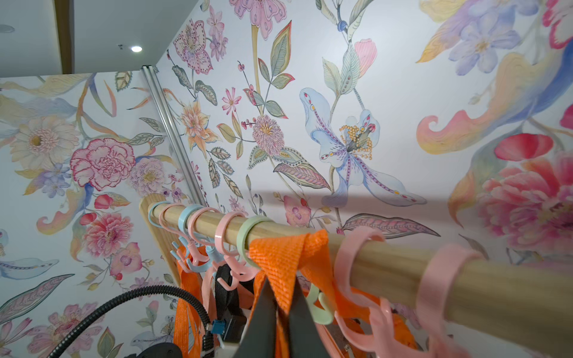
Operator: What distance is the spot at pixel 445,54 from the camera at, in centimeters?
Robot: The distance between the lens and the spot at pixel 445,54 is 23.6 cm.
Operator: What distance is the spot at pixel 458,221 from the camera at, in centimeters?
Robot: The distance between the lens and the spot at pixel 458,221 is 29.1 cm.
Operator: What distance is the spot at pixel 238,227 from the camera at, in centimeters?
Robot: The distance between the lens and the spot at pixel 238,227 is 19.4 cm.
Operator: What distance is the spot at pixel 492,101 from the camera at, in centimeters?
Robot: The distance between the lens and the spot at pixel 492,101 is 22.5 cm.
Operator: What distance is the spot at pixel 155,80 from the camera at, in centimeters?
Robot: The distance between the lens and the spot at pixel 155,80 is 72.1 cm.
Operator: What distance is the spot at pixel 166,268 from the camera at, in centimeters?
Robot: The distance between the lens and the spot at pixel 166,268 is 75.2 cm.
